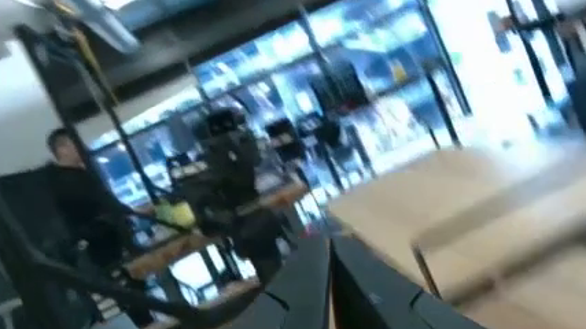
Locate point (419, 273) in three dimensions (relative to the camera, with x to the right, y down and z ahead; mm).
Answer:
(83, 72, 292)

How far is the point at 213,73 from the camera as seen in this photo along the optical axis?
495.4 cm

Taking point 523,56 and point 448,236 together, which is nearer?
point 448,236

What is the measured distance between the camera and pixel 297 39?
490.8 centimetres

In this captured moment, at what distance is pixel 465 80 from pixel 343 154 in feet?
5.04

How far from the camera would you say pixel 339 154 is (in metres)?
4.83

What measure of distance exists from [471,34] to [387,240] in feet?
15.80

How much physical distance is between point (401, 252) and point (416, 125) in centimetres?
478.4

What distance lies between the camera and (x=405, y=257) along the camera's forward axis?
1.069ft

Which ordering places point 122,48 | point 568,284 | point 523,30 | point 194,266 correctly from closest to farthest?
point 568,284
point 194,266
point 523,30
point 122,48

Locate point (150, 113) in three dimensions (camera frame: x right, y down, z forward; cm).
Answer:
(-157.6, -56.6, 498.8)

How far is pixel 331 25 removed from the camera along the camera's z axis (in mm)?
4880

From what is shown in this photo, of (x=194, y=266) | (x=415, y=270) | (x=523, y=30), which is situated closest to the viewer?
(x=415, y=270)

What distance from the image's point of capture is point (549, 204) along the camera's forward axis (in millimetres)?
303

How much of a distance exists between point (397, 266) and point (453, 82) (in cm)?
494.0

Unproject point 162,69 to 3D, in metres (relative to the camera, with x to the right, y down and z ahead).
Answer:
(-1.427, -1.041, 4.952)

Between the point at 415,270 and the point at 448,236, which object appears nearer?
the point at 415,270

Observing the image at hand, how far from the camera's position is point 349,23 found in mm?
4878

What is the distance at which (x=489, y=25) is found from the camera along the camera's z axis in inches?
175.35

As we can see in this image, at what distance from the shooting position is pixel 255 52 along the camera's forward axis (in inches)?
194.04

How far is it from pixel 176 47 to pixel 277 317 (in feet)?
17.04

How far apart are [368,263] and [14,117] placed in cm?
464.4

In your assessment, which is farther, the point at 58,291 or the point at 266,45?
the point at 266,45
